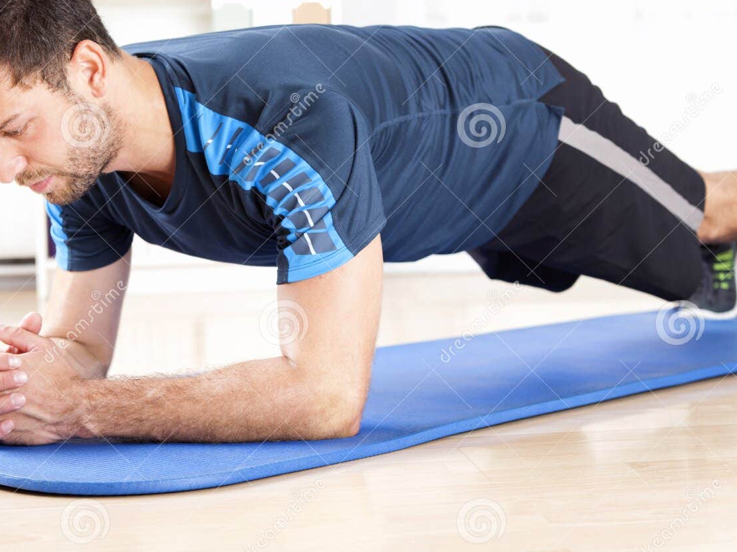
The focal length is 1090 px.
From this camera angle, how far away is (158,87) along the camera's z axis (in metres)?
1.35

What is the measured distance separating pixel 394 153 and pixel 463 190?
172 millimetres

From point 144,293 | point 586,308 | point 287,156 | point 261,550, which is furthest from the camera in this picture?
point 144,293

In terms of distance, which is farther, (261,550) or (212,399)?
(212,399)

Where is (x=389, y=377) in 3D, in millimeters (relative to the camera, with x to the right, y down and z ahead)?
(33, 159, 1709)

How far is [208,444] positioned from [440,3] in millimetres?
2647

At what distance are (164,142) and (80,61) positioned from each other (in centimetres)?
14

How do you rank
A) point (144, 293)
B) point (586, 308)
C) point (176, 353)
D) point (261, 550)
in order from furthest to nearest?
1. point (144, 293)
2. point (586, 308)
3. point (176, 353)
4. point (261, 550)

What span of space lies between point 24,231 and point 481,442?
2.53 m

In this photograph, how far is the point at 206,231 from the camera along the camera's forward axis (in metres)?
1.41

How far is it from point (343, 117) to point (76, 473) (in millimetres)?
494

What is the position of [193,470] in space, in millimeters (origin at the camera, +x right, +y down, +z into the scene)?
(-188, 209, 1178)

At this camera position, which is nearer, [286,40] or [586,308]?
[286,40]

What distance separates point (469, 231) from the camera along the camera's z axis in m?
1.65

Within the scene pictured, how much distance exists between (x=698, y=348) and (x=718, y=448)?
0.63 meters

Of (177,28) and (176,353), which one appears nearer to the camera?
(176,353)

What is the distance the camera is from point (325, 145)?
4.04 feet

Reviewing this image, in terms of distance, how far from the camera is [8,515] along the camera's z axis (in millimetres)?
1092

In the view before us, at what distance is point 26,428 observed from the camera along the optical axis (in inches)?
49.5

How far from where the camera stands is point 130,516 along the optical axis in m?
1.08

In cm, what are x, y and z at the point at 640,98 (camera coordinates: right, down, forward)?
(94, -61, 372)

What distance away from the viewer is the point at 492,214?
1.64 meters

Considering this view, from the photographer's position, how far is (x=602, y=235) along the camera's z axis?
5.63 ft
